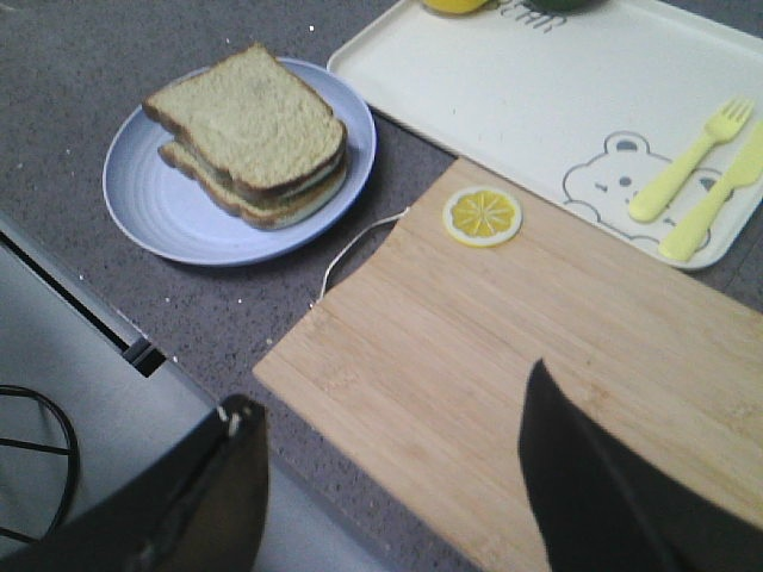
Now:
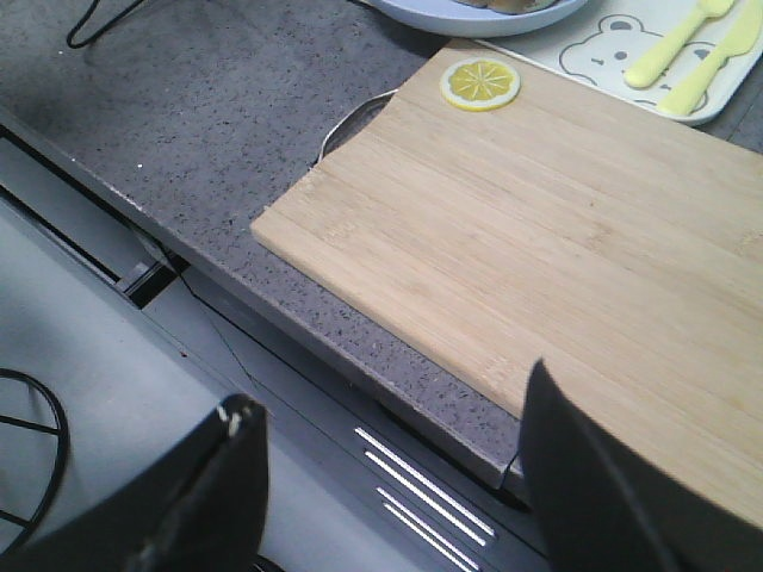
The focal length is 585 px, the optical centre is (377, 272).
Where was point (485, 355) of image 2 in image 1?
[479, 534]
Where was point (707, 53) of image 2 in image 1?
[713, 182]
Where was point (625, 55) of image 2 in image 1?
[629, 181]
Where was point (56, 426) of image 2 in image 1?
[66, 445]
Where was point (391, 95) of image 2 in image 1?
[394, 223]
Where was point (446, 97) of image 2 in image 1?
[448, 230]
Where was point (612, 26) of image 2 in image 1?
[618, 146]
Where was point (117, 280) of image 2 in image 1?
[124, 349]
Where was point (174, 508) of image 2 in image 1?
on the gripper
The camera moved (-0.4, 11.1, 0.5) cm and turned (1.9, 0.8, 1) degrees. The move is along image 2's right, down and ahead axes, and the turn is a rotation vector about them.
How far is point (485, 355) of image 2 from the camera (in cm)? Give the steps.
Same point in image 1: (479, 534)
Lens distortion: small
Without the rotation = (479, 534) rotated by (-1.9, -0.8, -1) degrees = (477, 555)
Parallax in y = 555 - 355 = 200 px
Pixels from centre = 555 - 272 = 283 px
Depth = (focal length × move down - pixels from centre × move ahead) / parallax = (585 × 11.1 - 283 × 0.5) / 200 = (6493.5 - 141.5) / 200 = 6352 / 200 = 31.8 cm
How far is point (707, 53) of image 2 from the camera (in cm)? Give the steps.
Same point in image 1: (713, 182)
Lens distortion: small
Without the rotation = (713, 182) rotated by (-1.9, -0.8, -1) degrees = (699, 197)
Parallax in y = 197 - 53 = 144 px
Pixels from centre = 197 - 272 = -75 px
Depth = (focal length × move down - pixels from centre × move ahead) / parallax = (585 × 11.1 - (-75) × 0.5) / 144 = (6493.5 - (-37.5)) / 144 = 6531 / 144 = 45.4 cm
